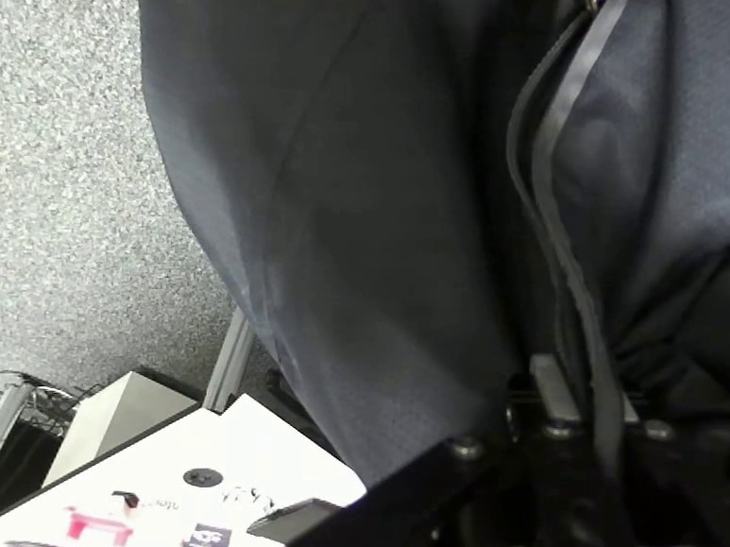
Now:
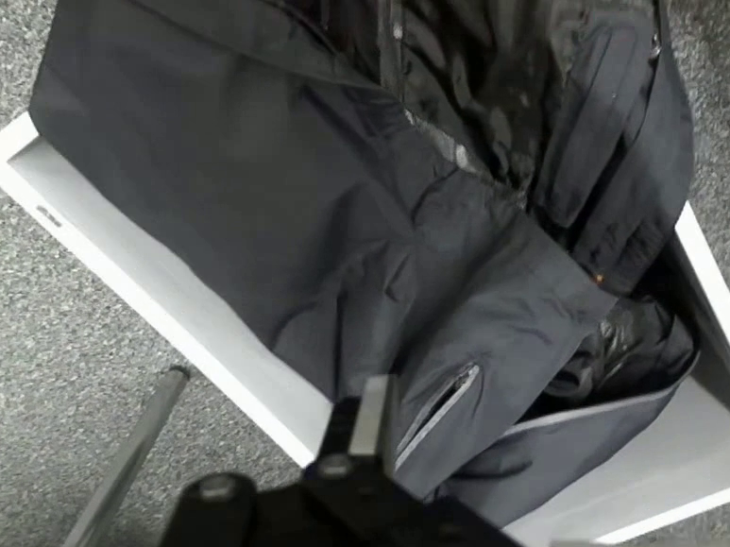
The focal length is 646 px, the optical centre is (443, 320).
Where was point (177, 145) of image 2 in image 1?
out of view
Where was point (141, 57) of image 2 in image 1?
out of view
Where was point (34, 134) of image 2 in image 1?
out of view
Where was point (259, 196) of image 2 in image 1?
out of view
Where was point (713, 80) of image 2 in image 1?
out of view
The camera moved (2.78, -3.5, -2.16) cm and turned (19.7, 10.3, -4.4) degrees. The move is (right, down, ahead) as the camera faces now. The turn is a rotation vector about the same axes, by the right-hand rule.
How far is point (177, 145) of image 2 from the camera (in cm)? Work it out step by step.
In image 1: out of view, so can't triangulate
Depth by eye ~ 42.1 cm
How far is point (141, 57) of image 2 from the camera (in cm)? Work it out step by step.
In image 1: out of view, so can't triangulate
Depth by eye ~ 37.9 cm
